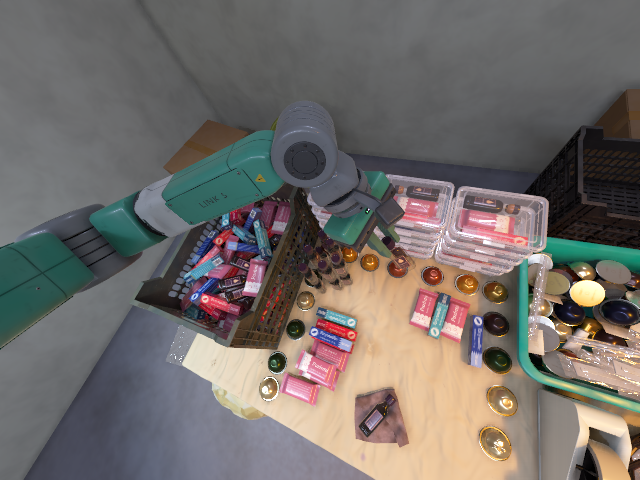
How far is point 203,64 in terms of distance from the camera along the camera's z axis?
64.21 inches

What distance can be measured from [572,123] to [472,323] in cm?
129.2

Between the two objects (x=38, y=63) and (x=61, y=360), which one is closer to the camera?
(x=38, y=63)

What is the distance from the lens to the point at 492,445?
47.1cm

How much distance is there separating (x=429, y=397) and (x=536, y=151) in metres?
1.52

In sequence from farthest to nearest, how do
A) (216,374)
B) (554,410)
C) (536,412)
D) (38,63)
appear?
(38,63) > (216,374) > (536,412) > (554,410)

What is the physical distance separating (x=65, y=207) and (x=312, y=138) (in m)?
1.77

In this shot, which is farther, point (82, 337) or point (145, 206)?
point (82, 337)

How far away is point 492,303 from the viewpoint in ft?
1.94

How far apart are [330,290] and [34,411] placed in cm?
202.4

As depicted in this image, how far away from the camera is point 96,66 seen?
129.8cm

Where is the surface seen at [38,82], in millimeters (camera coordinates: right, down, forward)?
(-1329, -744, 1130)

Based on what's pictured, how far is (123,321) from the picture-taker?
173.3 cm

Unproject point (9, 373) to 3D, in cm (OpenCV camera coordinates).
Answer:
(-164.5, 70.7, 126.7)

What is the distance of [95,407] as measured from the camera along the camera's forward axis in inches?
59.34

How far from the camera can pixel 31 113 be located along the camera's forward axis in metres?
1.13

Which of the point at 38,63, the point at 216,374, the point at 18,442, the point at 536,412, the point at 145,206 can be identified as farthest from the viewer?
the point at 18,442

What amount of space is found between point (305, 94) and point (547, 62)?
1198 millimetres

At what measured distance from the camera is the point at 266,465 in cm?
117.0

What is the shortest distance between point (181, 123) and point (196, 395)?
6.061 feet

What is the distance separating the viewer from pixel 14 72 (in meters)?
1.06

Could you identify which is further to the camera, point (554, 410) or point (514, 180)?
point (514, 180)

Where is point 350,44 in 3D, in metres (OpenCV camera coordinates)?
(0.153, -0.978, 1.196)
